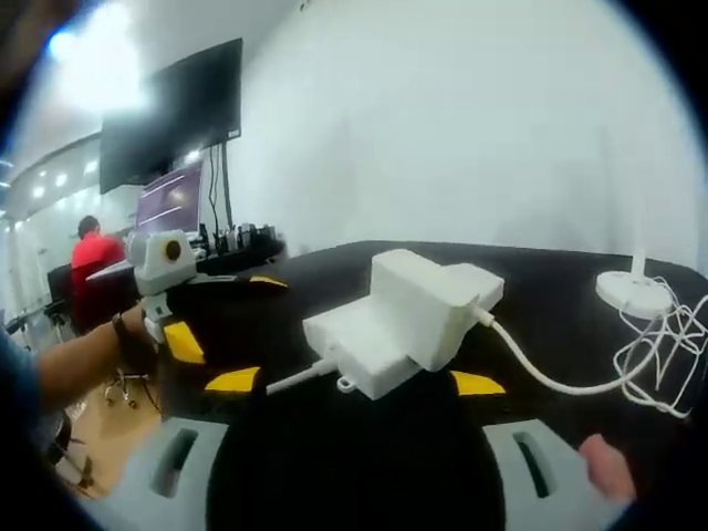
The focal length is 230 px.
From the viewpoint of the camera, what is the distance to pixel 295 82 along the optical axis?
92.5cm

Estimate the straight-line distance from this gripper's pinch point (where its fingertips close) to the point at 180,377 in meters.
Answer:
0.171

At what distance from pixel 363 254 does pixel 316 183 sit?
58.4 cm

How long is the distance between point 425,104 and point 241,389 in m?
0.748

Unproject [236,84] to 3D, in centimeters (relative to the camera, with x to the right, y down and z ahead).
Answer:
(-31.5, -48.3, 41.4)

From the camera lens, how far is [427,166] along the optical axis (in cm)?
61.0

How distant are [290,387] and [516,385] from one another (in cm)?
14.1

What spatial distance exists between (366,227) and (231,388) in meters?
0.805

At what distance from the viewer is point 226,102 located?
1.403 ft

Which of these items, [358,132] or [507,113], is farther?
[358,132]

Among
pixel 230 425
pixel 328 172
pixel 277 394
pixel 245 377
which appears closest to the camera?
pixel 230 425

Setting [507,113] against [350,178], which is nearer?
[507,113]

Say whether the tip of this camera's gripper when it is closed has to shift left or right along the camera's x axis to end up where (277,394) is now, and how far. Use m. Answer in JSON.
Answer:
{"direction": "left", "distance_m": 0.064}

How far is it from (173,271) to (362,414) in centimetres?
23.8

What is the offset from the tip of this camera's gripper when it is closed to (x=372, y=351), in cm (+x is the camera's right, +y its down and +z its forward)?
(-0.1, -0.5, 0.7)

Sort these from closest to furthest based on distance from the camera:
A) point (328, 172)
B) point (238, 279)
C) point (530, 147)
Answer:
point (238, 279)
point (530, 147)
point (328, 172)

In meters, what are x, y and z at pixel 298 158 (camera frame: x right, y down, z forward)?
(-0.286, -0.542, 1.052)

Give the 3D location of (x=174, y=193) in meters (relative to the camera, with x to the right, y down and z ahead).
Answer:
(-0.531, -0.219, 0.509)

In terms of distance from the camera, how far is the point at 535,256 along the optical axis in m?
0.384

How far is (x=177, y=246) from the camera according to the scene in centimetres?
21.0

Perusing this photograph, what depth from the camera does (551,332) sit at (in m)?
0.147

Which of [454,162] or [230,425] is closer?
[230,425]

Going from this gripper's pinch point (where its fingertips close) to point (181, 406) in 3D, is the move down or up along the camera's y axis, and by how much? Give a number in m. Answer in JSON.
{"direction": "down", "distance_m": 0.045}

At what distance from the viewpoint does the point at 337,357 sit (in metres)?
0.147

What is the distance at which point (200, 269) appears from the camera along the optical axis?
103.5 centimetres

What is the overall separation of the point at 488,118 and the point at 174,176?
0.895 metres

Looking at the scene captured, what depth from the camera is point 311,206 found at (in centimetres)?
106.9
